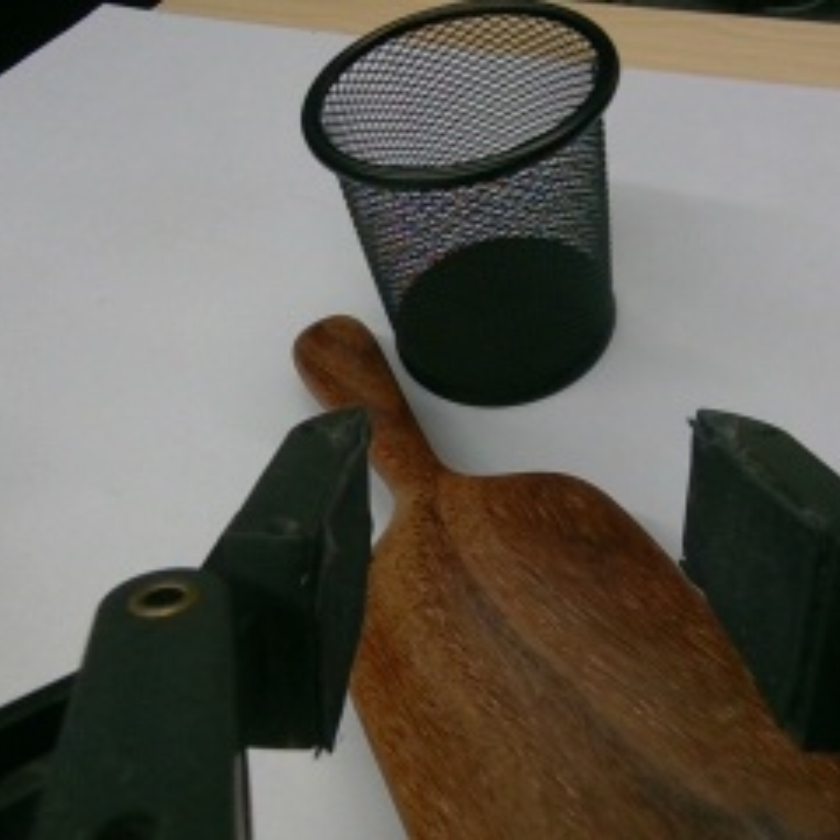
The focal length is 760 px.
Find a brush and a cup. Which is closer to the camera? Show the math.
Brush: at (547, 645), depth: about 16.3 cm
Cup: at (477, 194), depth: about 19.5 cm
Comparison: 16.3 < 19.5
Closer to the camera: brush
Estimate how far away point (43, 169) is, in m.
0.420
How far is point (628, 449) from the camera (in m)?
0.245
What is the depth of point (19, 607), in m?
0.250
